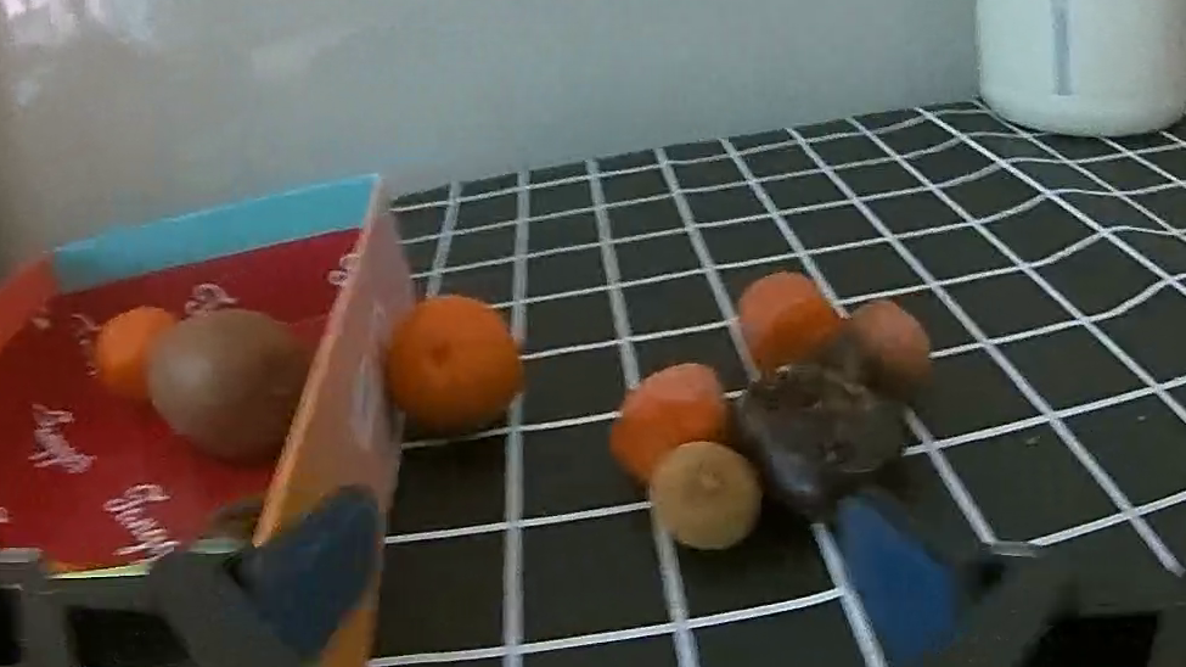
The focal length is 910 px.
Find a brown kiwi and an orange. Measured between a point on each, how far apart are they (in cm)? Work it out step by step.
Brown kiwi: at (230, 373), depth ≈ 26.4 cm
Orange: at (453, 366), depth ≈ 27.0 cm
Difference in the image plane ≈ 7.1 cm
Depth difference = 27.0 - 26.4 = 0.6 cm
Total distance = sqrt(difference in the image plane^2 + depth difference^2) = sqrt(7.1^2 + 0.6^2) = 7.1 cm
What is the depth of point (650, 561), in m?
0.222
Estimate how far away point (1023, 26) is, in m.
0.436
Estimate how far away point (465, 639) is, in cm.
20.5
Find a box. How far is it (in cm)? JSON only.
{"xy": [0, 443], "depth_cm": 29.0}
